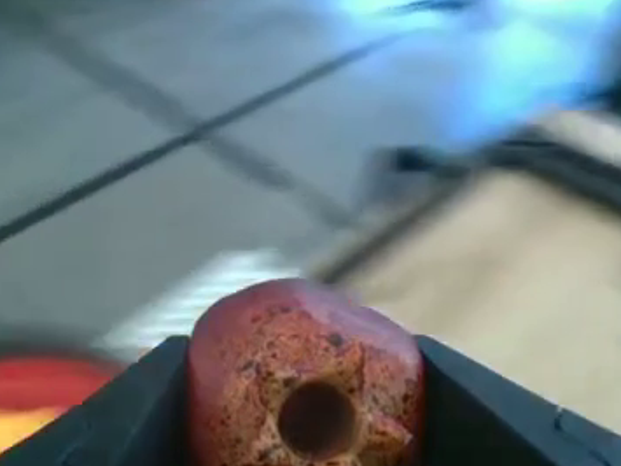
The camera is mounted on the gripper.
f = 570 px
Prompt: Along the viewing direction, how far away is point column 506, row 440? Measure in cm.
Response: 7 cm

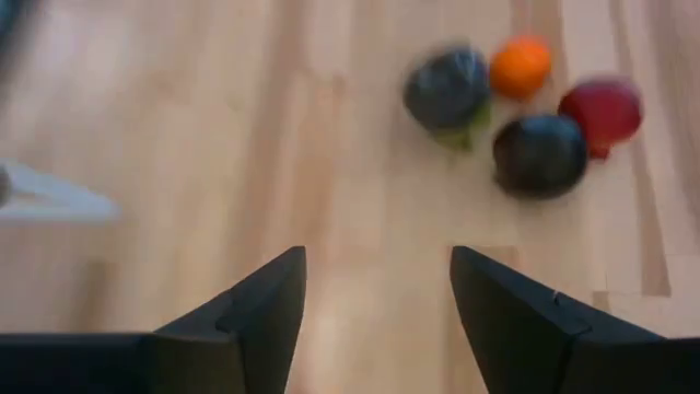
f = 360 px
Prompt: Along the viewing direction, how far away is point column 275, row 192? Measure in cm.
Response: 29 cm

